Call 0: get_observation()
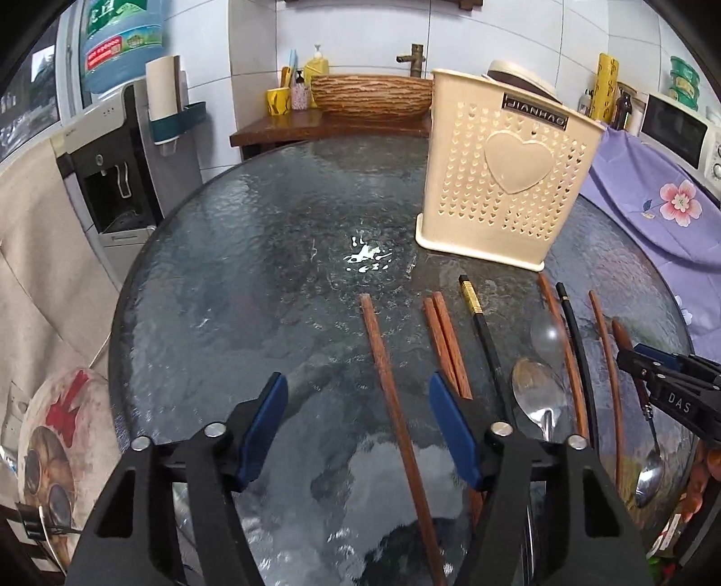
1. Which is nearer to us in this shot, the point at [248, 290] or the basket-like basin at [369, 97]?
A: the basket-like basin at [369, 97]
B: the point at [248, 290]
B
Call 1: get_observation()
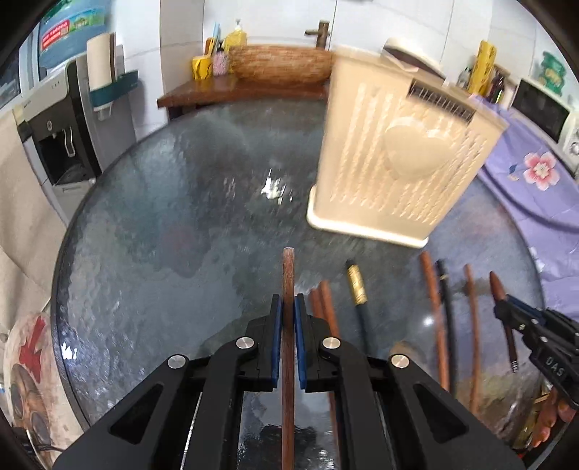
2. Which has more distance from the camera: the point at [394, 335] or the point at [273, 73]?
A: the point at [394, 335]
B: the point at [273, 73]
B
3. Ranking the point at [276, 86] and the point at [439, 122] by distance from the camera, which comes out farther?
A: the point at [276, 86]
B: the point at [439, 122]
A
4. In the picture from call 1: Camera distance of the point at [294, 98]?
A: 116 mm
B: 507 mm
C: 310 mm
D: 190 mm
B
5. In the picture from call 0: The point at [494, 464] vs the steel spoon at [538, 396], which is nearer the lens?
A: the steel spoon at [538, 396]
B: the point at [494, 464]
B
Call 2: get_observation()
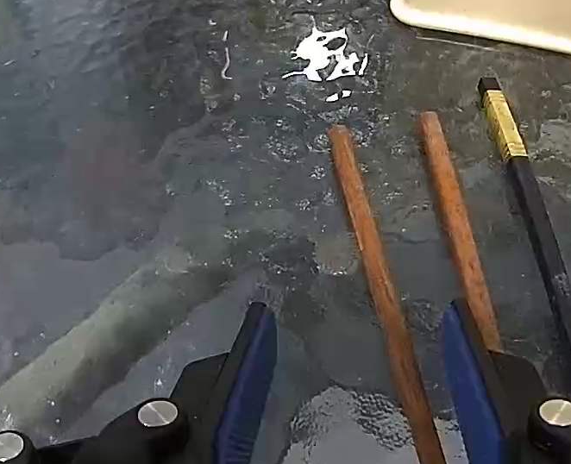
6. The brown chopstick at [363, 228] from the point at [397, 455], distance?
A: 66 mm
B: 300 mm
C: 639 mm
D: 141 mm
A
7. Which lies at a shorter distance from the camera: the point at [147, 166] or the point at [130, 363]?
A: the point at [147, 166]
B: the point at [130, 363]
B
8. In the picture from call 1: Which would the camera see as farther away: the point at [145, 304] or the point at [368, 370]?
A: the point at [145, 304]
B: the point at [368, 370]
A
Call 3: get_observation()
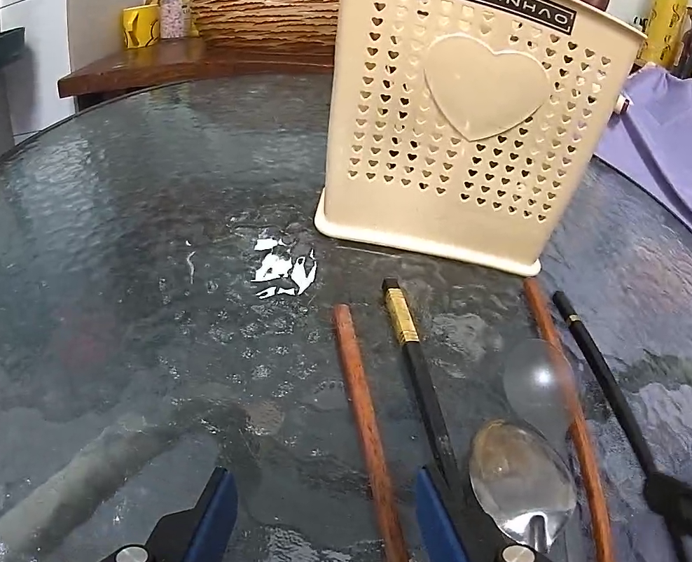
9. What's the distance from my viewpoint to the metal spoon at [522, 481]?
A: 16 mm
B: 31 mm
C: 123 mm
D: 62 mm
C
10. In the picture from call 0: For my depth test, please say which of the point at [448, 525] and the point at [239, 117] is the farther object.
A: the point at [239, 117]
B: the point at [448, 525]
A
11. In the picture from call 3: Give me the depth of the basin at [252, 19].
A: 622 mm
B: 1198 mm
A
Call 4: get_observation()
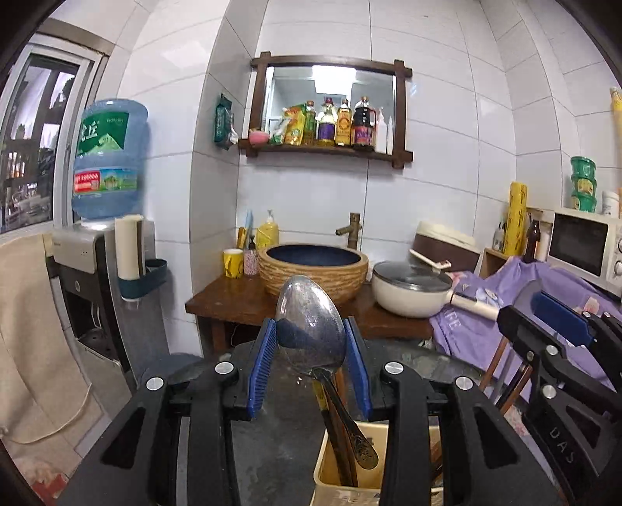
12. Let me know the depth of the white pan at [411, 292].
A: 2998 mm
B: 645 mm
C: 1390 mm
B
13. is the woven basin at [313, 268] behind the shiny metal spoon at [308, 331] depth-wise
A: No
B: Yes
B
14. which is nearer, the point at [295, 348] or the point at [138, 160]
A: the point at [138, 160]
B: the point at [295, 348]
B
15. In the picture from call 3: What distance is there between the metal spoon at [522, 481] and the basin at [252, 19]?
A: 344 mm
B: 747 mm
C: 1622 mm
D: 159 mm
B
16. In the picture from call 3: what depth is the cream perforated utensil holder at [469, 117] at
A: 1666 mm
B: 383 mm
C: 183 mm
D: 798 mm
C
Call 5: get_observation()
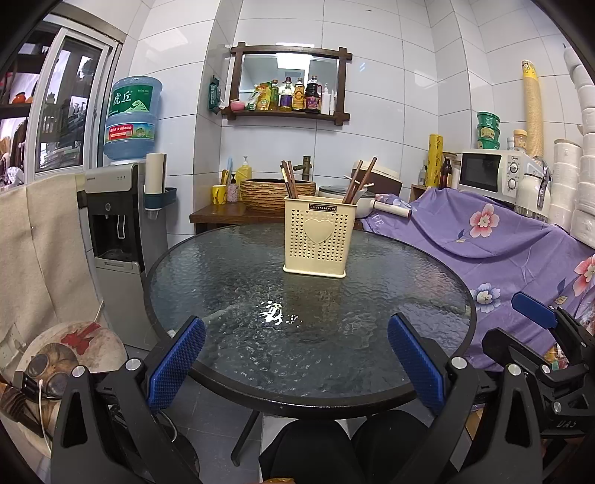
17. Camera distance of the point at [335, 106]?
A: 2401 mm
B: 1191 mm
B
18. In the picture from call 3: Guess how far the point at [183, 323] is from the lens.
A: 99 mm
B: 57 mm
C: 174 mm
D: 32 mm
C
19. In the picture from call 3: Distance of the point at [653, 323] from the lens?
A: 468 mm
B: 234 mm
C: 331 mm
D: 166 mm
B
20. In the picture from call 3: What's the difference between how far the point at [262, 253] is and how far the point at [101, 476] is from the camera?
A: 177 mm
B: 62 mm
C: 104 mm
C
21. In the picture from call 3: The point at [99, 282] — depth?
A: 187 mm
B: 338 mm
A
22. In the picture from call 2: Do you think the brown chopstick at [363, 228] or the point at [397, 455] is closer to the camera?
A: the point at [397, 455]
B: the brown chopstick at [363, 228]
A
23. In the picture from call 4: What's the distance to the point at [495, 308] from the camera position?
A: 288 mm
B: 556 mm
B
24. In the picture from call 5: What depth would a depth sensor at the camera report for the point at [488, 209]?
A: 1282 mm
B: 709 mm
B
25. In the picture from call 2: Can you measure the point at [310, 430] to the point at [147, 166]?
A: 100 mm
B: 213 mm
A
